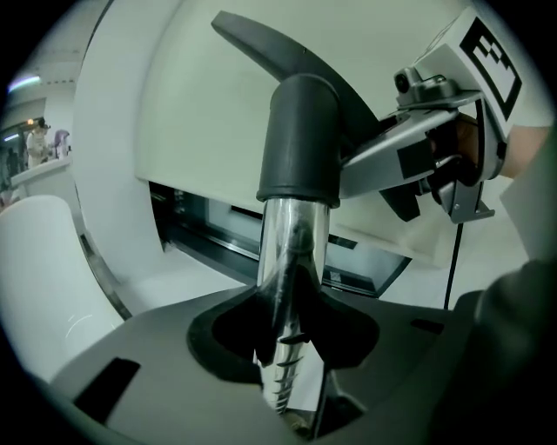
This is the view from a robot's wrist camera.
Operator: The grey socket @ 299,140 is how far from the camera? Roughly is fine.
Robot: In camera coordinates, the grey socket @ 299,140 has a depth of 3 inches.
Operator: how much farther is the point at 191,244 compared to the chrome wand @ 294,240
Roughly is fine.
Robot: In this image, the point at 191,244 is behind the chrome wand @ 294,240 by roughly 15 inches.
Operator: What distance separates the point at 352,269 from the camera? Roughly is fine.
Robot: The distance from the camera to the point at 352,269 is 18 inches.
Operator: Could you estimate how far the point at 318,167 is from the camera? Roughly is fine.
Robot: In camera coordinates, the point at 318,167 has a depth of 3 inches.
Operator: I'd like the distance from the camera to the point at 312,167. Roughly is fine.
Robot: Seen from the camera, the point at 312,167 lies at a depth of 3 inches.
